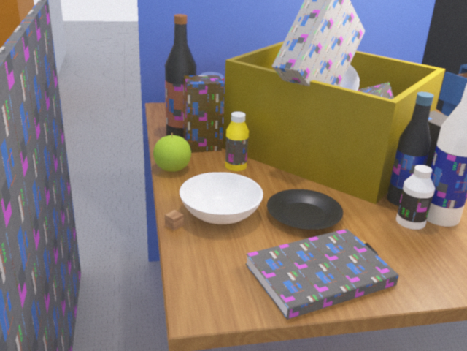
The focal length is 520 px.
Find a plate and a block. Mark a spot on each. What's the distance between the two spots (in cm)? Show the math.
Plate: at (305, 209), depth ≈ 102.7 cm
Block: at (174, 219), depth ≈ 93.8 cm
Gap in the image plane ≈ 25.1 cm
Depth gap = 102.7 − 93.8 = 8.9 cm
Total distance = √(gap in the image plane² + depth gap²) = √(25.1² + 8.9²) = 26.6 cm
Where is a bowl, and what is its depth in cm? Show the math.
Location: (221, 197)
Edge pixels: (182, 198), (261, 198)
Span in pixels = 261 − 182 = 79 px
Physical span ≈ 15.3 cm
Distance = focal length × physical span / span in pixels = 520 × 15.3 / 79 = 100.7 cm
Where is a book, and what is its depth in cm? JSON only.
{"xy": [319, 272], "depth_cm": 82.7}
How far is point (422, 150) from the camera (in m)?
0.999
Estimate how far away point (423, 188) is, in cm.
95.1
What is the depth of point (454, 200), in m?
0.975
